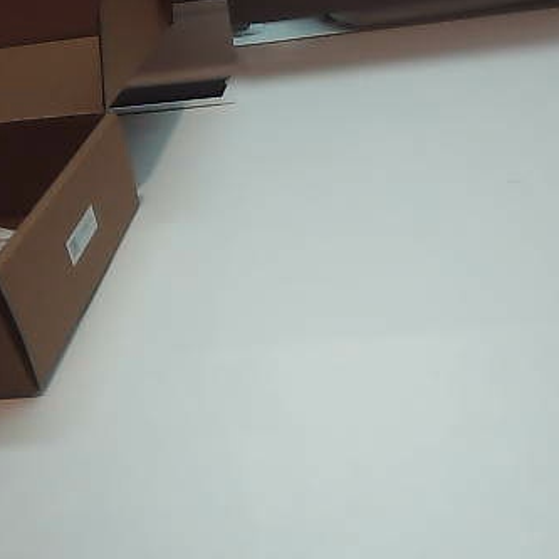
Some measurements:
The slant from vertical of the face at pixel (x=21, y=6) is 18 deg.
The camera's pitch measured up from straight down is 58 deg.
